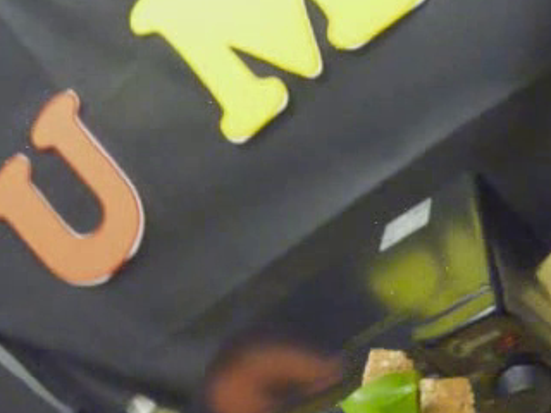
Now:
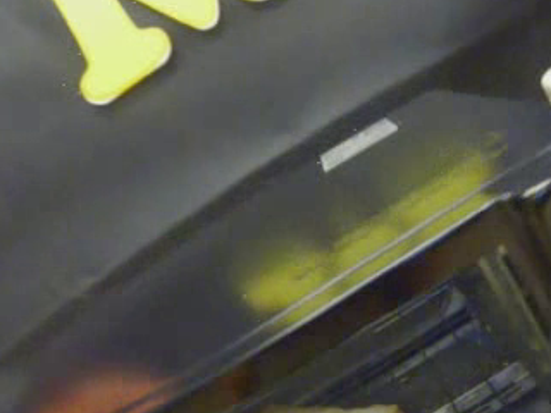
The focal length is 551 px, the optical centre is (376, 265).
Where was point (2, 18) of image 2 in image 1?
[143, 72]
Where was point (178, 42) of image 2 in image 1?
[292, 88]
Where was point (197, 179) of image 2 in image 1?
[324, 198]
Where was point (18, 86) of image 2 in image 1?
[170, 128]
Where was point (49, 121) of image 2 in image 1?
[200, 153]
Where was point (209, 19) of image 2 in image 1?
[315, 68]
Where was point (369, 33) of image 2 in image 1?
[450, 73]
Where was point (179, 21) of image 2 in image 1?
[291, 71]
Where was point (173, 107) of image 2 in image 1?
[297, 140]
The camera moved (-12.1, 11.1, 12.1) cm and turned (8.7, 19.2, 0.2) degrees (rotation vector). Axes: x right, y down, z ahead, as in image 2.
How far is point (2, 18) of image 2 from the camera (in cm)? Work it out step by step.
Match in image 1: (143, 72)
Lens distortion: too large to triangulate
Depth: about 46.9 cm
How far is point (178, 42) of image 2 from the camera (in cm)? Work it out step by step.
Match in image 1: (292, 88)
Lens distortion: too large to triangulate
Depth: about 52.0 cm
